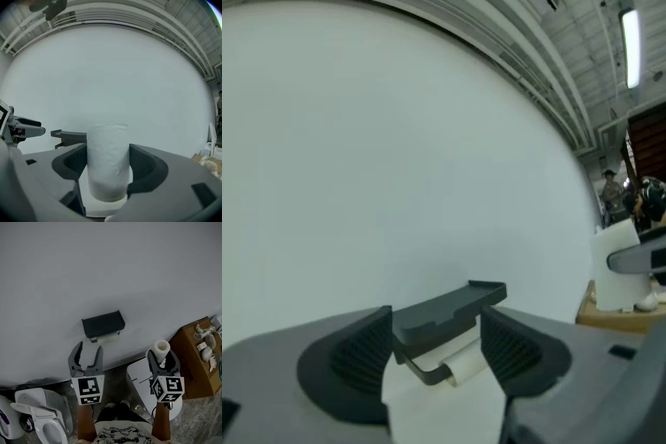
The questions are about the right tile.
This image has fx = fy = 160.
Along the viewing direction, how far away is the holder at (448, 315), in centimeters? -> I'd say 16.5 centimeters.
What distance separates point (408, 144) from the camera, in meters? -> That's 0.307 meters.
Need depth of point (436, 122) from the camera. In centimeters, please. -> Close to 37.9 centimeters.
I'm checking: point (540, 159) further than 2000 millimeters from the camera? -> No.
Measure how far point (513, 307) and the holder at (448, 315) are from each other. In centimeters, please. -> My estimate is 28.0 centimeters.
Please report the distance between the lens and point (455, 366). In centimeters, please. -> 14.4 centimeters or so.
